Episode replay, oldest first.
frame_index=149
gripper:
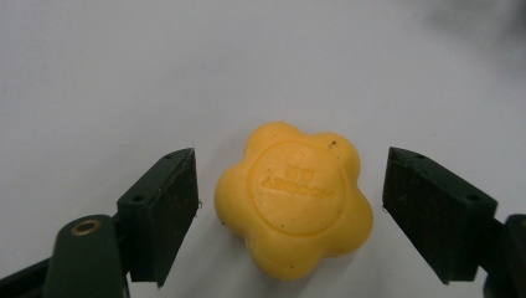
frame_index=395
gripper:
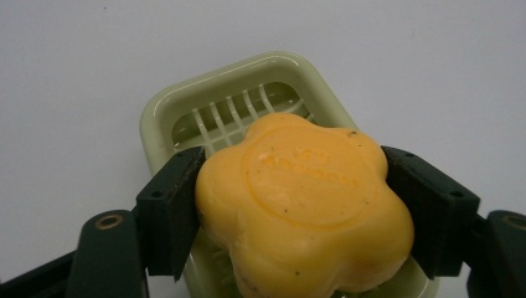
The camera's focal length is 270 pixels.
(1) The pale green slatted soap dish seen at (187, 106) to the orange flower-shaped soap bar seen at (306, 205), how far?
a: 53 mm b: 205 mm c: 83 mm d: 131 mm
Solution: c
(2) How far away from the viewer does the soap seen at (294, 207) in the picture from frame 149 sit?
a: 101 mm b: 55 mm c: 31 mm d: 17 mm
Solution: a
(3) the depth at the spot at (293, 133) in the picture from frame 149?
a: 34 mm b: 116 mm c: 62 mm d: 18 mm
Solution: b
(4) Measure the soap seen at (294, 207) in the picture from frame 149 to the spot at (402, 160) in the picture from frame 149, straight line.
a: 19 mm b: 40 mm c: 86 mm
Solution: b
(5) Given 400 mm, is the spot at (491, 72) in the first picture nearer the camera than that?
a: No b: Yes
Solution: b
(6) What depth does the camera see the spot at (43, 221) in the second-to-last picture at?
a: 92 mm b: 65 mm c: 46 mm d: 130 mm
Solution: d
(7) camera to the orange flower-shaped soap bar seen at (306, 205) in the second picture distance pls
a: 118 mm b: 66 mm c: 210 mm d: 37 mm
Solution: b
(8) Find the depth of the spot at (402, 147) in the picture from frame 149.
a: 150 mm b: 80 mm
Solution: a
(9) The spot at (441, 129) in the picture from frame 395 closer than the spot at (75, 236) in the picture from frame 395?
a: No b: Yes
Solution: a
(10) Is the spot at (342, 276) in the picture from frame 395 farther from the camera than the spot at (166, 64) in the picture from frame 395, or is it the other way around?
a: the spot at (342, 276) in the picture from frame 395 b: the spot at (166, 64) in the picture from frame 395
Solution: b
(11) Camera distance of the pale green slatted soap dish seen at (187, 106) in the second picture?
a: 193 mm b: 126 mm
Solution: b
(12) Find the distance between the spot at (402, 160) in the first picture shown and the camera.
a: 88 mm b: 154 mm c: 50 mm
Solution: a
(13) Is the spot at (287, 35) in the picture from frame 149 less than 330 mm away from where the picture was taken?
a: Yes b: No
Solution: a
